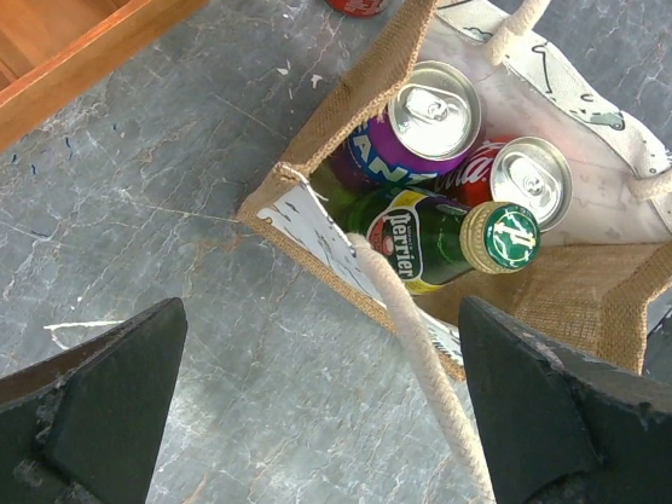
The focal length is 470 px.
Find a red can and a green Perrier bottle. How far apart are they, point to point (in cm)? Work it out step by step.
Red can: pixel (529, 179), depth ~ 26.1 cm
Green Perrier bottle: pixel (434, 239), depth ~ 21.3 cm
Offset across the image ~ 7.3 cm
Depth offset = 26.1 - 21.3 = 4.8 cm
Distance = sqrt(offset across the image**2 + depth offset**2) = sqrt(7.3**2 + 4.8**2) = 8.7 cm
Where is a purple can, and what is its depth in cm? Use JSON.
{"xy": [421, 125], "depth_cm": 24.7}
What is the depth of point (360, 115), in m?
0.194
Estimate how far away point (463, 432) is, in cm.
15.1
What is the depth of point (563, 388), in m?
0.082
